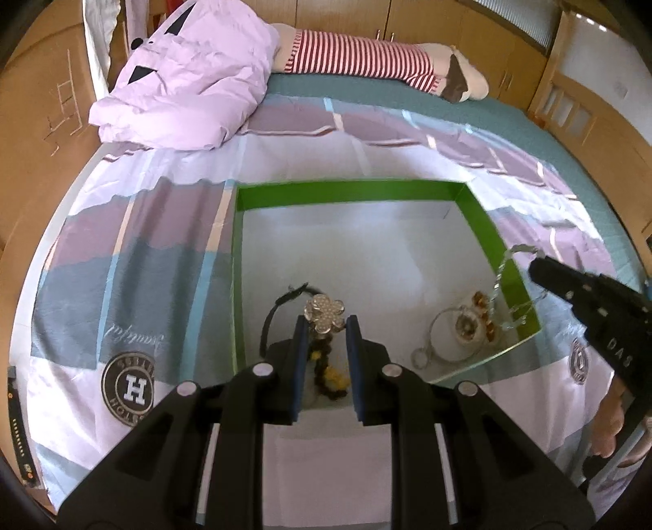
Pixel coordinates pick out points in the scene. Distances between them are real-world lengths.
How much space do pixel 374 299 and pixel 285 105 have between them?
47.7 cm

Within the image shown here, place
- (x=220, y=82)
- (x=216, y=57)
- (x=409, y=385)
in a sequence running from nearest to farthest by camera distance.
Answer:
1. (x=409, y=385)
2. (x=216, y=57)
3. (x=220, y=82)

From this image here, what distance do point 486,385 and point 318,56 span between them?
0.919 meters

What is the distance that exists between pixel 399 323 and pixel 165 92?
56.4cm

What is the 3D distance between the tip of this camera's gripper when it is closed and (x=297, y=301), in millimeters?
114

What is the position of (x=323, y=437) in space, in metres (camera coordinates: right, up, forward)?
(-0.002, -0.153, 0.176)

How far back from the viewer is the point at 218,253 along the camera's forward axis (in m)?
0.265

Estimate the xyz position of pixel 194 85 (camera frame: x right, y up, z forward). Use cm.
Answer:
(-25.4, 33.4, 34.7)

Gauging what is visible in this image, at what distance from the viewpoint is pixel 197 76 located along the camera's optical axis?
335mm

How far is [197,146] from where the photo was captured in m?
0.350

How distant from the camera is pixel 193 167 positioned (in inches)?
13.56

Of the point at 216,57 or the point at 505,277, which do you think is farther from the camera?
the point at 216,57

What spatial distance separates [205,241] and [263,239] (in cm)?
7.2

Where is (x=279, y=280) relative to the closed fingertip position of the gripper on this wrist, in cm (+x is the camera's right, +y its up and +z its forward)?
(-4.7, 1.3, 12.2)

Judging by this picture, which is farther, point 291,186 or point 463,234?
point 463,234

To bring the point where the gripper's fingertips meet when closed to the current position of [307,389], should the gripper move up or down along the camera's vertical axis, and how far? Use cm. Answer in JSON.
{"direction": "down", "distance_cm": 8.0}

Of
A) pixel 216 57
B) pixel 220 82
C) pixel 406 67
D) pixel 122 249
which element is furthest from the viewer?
pixel 406 67

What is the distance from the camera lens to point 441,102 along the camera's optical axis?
25.88 inches

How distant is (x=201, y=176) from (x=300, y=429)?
35.5 cm

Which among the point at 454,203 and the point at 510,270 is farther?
the point at 454,203

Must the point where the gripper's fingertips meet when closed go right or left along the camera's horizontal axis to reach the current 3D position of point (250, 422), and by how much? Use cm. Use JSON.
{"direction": "left", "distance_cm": 1.9}

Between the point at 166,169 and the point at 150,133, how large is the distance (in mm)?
77

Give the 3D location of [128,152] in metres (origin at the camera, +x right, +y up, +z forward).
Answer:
(-0.415, 0.224, 0.368)

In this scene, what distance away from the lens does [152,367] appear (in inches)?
7.26

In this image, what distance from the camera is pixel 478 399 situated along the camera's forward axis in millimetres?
56

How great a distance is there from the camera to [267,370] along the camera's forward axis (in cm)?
7.4

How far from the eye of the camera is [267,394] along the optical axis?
0.222 ft
